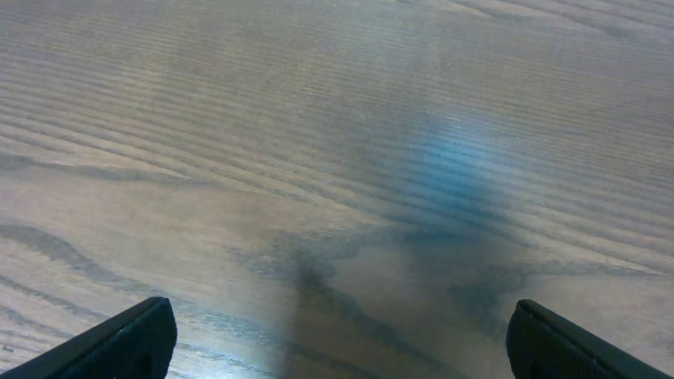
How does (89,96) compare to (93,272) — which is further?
(89,96)

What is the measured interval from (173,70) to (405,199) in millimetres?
181

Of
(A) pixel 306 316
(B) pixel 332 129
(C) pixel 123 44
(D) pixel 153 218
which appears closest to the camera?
(A) pixel 306 316

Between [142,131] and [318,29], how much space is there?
0.142 metres

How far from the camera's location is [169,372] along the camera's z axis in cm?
17.4

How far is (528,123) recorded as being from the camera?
0.770 feet

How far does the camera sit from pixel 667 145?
0.228 meters

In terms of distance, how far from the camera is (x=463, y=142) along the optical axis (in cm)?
22.8

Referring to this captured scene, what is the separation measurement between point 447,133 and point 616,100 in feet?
0.398

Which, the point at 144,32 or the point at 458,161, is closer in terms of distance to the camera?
the point at 458,161

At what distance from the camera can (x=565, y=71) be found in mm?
254

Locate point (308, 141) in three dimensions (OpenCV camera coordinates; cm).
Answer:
(-1.7, -3.0, 22.8)

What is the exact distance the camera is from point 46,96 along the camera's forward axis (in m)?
0.243

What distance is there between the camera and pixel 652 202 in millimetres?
211

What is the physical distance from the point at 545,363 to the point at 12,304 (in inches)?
9.44

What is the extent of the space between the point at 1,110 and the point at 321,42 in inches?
8.56

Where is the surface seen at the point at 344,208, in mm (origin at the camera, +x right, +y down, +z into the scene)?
(5, 11, 210)

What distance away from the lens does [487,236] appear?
0.664ft

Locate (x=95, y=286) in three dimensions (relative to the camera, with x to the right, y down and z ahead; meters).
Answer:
(-0.127, 0.051, 0.191)

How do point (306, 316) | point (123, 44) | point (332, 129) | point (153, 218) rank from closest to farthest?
point (306, 316) < point (153, 218) < point (332, 129) < point (123, 44)

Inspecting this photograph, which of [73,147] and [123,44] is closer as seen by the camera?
[73,147]

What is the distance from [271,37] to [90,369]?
0.246 metres

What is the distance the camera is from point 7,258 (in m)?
0.197
